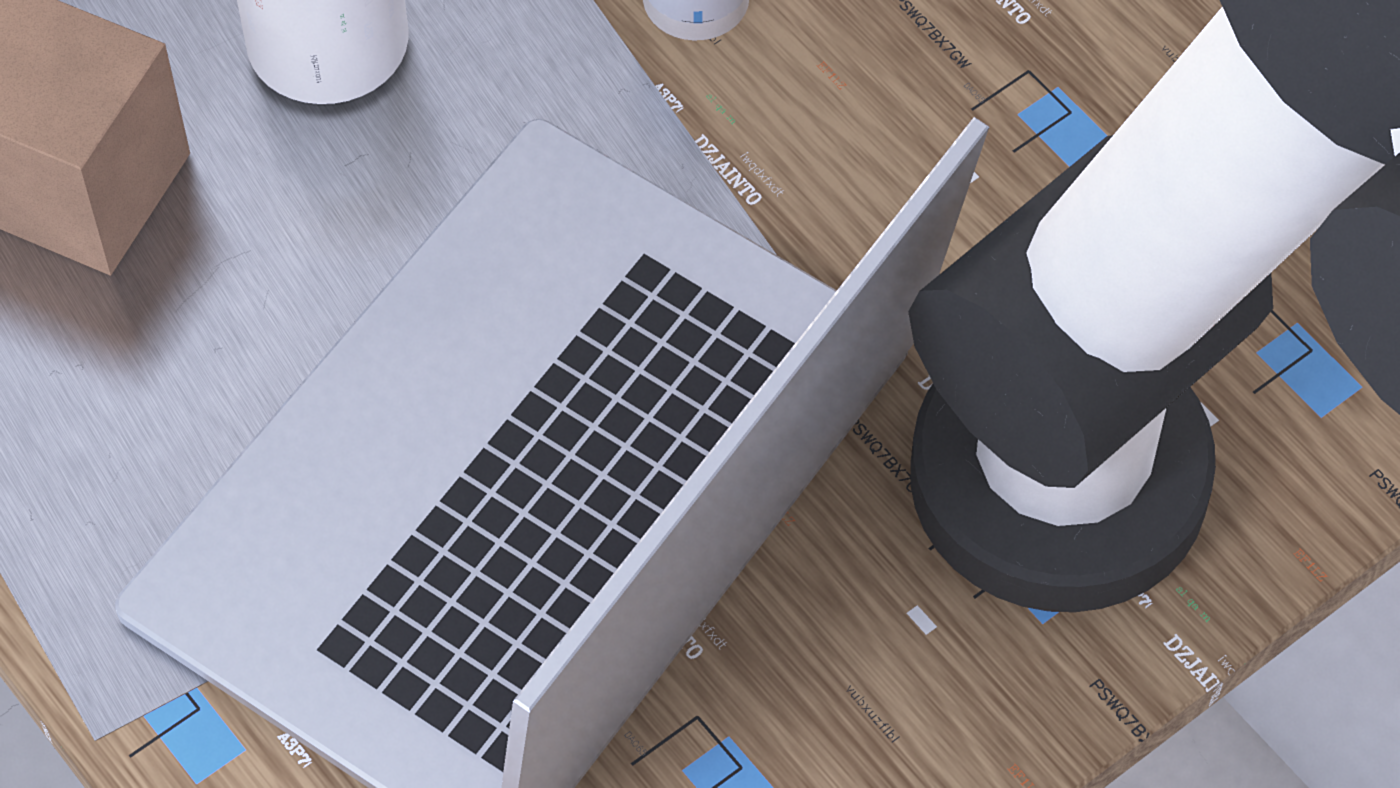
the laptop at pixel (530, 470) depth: 1.68m
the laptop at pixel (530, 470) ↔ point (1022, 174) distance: 0.30m
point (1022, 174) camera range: 1.78m
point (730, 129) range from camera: 1.79m
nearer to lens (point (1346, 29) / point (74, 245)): point (1346, 29)
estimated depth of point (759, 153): 1.78m
